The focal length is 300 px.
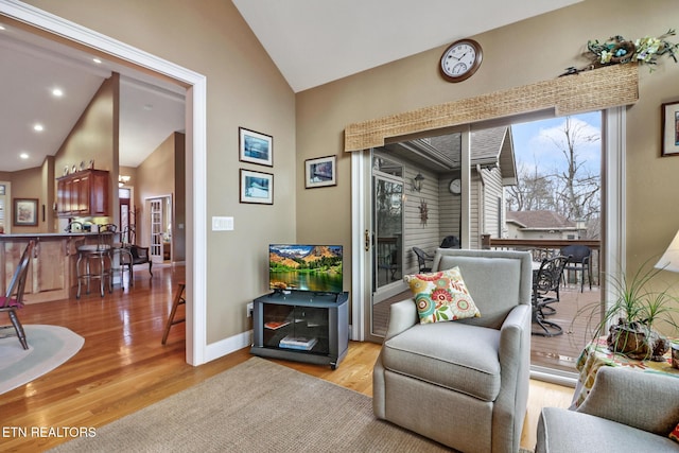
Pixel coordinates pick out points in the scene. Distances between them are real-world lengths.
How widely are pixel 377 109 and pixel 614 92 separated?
5.61ft

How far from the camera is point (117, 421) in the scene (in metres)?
1.71

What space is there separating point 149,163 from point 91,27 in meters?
8.95

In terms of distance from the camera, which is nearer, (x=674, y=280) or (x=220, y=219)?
(x=674, y=280)

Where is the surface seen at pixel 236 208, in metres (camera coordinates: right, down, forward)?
(-0.96, -0.17, 2.76)

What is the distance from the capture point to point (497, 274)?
200cm

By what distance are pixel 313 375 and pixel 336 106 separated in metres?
2.54

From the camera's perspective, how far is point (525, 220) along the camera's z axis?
2434 mm

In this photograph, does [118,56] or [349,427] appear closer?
[349,427]

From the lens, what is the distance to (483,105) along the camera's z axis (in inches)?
89.7

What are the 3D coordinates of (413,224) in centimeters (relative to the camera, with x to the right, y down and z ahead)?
(85, -2, 342)

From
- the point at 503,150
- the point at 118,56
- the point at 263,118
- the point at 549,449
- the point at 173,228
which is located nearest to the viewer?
the point at 549,449

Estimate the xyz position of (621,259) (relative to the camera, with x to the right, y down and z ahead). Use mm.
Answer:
(1832, 214, 1925)

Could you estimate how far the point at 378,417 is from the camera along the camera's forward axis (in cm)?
173

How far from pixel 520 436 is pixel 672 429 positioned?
0.78m

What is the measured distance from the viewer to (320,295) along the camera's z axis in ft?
9.03

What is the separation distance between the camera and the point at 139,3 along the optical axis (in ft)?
6.97

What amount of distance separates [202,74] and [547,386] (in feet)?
11.8

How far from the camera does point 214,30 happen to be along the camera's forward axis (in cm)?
261

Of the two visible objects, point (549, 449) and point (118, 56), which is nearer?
point (549, 449)

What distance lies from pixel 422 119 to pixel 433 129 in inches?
5.7

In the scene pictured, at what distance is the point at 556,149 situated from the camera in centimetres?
226

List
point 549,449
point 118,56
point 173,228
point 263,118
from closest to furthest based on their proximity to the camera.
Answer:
point 549,449
point 118,56
point 263,118
point 173,228
